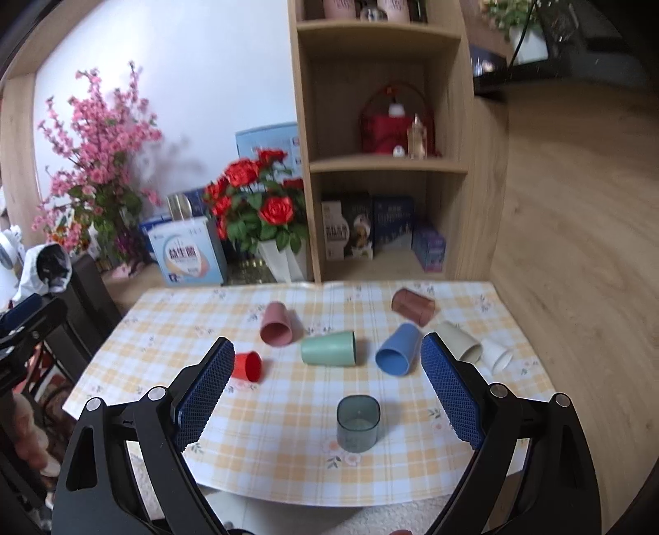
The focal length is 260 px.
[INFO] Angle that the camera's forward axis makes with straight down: 60 degrees
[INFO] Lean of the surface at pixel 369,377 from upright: 90 degrees
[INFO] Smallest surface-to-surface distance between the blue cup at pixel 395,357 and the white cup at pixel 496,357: 135 mm
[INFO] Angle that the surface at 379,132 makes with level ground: 84 degrees
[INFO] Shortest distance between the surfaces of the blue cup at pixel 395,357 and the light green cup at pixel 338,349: 41 mm
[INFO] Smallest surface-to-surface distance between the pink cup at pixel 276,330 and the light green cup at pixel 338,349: 56 mm
